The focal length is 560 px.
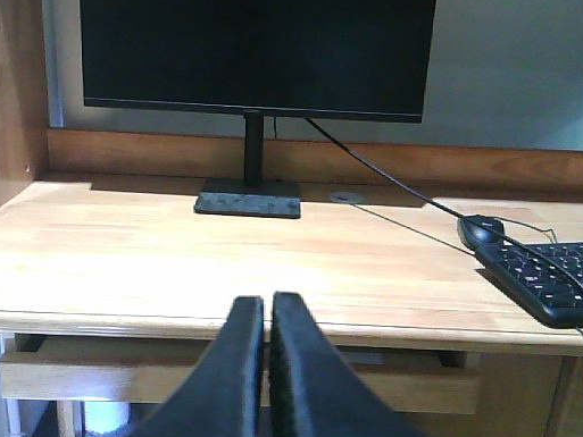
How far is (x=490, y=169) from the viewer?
109.4 cm

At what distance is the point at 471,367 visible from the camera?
2.162 ft

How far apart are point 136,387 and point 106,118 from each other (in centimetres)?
60.0

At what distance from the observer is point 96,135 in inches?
40.35

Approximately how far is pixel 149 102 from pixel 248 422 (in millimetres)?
853

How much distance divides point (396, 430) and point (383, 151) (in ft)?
3.343

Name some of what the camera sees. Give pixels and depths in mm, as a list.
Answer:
- mouse (482, 232): 828 mm
- monitor (257, 26): 842 mm
- keyboard (546, 286): 679 mm

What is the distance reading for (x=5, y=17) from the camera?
81.3cm

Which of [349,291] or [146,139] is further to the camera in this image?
[146,139]

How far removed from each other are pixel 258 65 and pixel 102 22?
24.1 centimetres

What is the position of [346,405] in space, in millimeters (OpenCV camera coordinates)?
(7, 25, 78)

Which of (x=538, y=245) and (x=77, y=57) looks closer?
(x=538, y=245)

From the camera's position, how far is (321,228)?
85.4cm

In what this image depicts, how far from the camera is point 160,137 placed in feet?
3.390

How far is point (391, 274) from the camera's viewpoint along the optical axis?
0.728 meters

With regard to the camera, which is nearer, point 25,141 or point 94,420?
point 25,141

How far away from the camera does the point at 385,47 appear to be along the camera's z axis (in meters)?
0.862

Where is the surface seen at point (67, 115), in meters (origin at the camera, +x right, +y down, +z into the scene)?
(-0.424, -0.196, 1.050)
